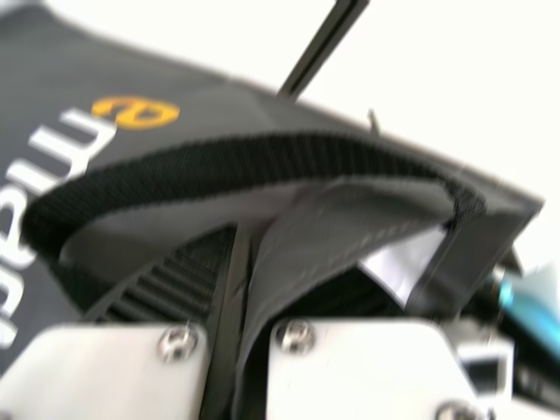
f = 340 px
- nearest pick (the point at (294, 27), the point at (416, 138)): The point at (294, 27)
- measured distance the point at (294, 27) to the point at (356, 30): 0.085 metres
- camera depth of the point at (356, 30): 0.425 metres
